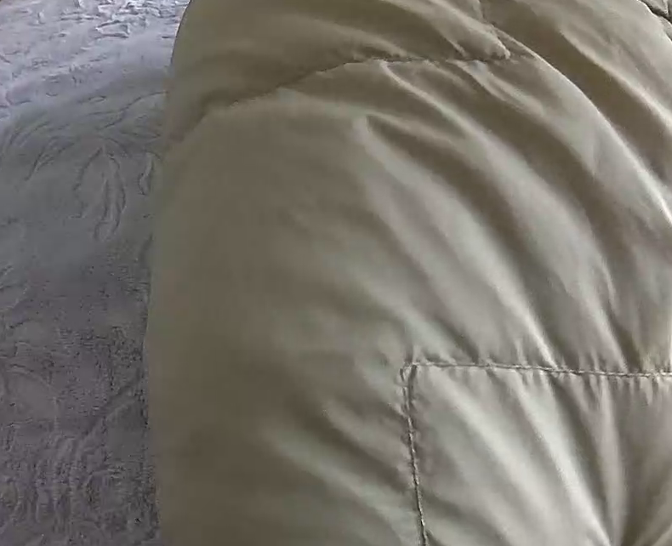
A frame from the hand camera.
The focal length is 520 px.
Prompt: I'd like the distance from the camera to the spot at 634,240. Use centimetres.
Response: 9.6 cm.

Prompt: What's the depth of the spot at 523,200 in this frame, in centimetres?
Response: 9.5 cm.

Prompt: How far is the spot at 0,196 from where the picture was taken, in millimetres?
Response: 233 mm.

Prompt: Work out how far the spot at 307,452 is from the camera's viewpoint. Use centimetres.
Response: 7.8 cm.

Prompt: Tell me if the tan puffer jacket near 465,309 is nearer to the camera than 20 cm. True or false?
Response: True.

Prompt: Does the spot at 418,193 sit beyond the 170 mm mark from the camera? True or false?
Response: False.

